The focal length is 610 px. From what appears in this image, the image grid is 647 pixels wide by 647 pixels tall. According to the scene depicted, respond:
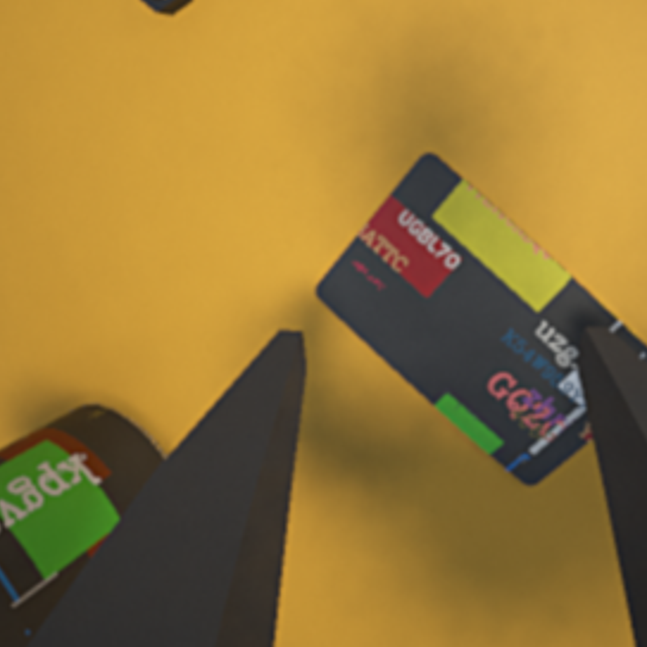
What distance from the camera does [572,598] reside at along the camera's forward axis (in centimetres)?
17.5

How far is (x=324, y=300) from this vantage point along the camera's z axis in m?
0.175

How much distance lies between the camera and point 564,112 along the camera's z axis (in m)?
0.132

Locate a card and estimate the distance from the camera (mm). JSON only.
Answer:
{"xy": [474, 317], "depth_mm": 158}

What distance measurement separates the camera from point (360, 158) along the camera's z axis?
0.519 ft

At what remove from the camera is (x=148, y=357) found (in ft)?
0.707

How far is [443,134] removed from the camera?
14.6cm

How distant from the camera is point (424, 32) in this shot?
0.140 metres
